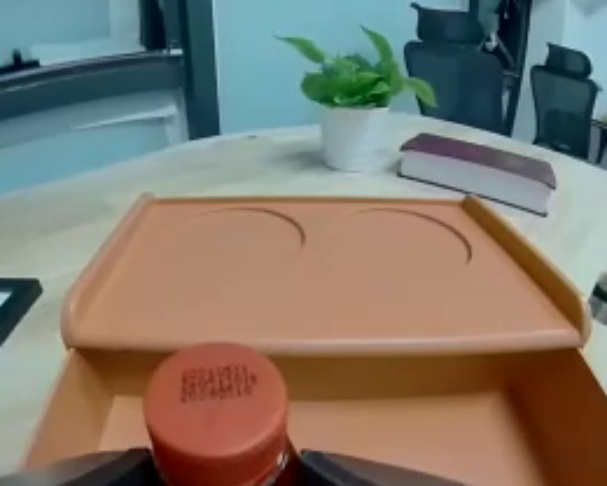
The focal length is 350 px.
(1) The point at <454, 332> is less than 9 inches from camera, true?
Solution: yes
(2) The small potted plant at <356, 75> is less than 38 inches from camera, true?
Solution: yes
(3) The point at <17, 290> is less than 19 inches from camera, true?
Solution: yes
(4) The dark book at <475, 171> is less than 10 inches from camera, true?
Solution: no
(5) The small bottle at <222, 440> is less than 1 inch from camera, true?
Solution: no
